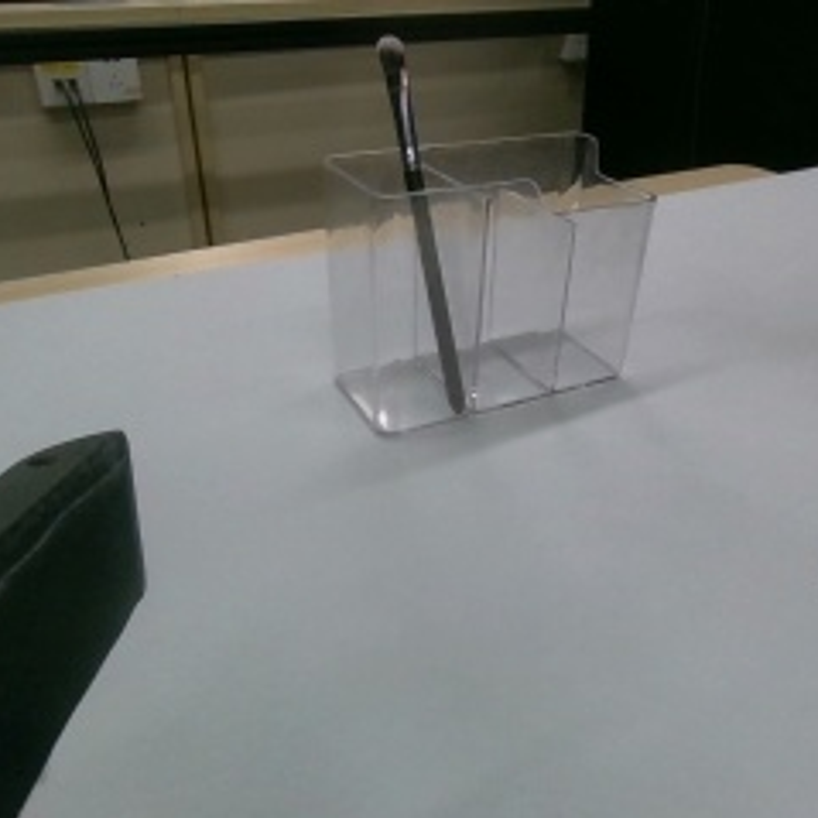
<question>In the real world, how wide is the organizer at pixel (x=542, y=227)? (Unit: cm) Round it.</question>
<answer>roughly 13 centimeters</answer>
